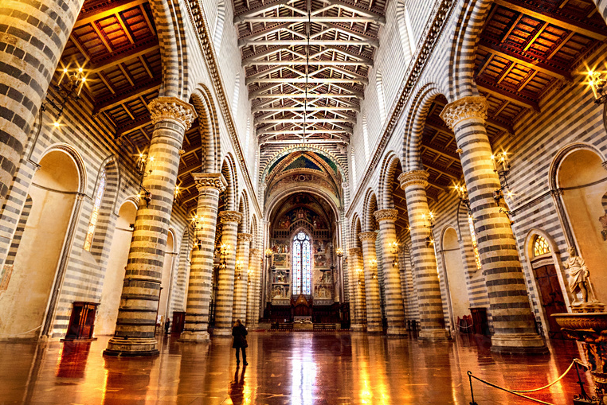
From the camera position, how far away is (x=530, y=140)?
44.0ft

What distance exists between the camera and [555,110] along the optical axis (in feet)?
39.7

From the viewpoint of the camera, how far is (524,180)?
13.9m

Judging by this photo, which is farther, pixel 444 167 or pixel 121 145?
pixel 444 167

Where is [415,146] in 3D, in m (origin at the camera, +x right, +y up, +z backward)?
(4.57, 2.35, -14.25)

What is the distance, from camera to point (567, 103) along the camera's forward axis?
11.6m

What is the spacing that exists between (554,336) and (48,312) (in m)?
18.1

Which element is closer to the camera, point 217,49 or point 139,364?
point 139,364

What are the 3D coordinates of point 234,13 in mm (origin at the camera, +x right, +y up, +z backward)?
(-3561, 9758, -17319)

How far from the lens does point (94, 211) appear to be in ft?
46.9

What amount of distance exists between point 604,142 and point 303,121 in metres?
18.3

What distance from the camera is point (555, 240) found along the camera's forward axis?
12.6 meters

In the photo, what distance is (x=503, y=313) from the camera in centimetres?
872

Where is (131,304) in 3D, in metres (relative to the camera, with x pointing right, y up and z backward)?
(-4.13, -2.42, -8.23)

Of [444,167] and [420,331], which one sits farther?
[444,167]

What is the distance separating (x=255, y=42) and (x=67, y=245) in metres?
13.7

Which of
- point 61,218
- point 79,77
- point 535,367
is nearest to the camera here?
point 535,367

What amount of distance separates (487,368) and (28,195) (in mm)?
15124

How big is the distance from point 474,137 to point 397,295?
10.4 meters

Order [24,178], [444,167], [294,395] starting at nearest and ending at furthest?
[294,395] < [24,178] < [444,167]

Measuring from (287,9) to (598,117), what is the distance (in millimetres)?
15324

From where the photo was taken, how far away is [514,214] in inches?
576

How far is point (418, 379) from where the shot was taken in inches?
223
